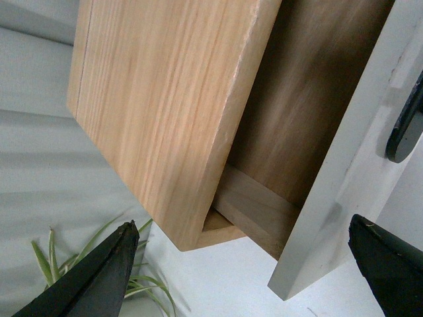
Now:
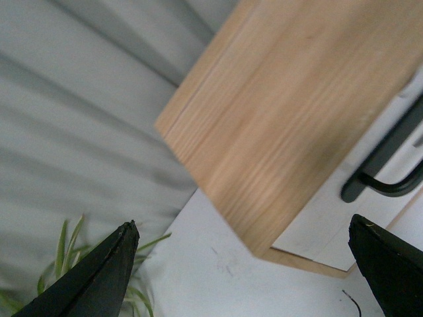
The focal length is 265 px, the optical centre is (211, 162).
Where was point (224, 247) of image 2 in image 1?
hidden
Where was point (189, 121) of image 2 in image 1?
[89, 86]
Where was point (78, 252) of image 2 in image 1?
[66, 266]
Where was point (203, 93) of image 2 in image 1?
[92, 42]
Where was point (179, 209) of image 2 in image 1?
hidden
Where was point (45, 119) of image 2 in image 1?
out of view
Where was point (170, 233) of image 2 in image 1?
hidden
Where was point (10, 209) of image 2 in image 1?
out of view
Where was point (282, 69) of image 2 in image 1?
out of view
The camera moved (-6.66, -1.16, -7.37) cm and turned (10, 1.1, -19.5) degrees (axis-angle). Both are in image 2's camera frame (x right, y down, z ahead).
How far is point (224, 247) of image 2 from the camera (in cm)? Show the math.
Same point in image 1: hidden, so can't triangulate
Depth by eye ≈ 47.6 cm
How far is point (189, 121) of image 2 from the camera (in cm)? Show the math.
Same point in image 1: (89, 86)
Lens distortion: small
Corrected for the turn = (89, 86) rotated by (-10, -1.1, 19.5) degrees = (112, 98)
Parallax in x = 112 - 189 = -77 px
Pixels from centre = 112 - 211 = -99 px
Depth = (focal length × move right - pixels from centre × move ahead) / parallax = (265 × (-6.66) - (-99) × (-7.37)) / (-77) = (-1764.9 - 729.63) / (-77) = -2494.53 / (-77) = 32.4 cm
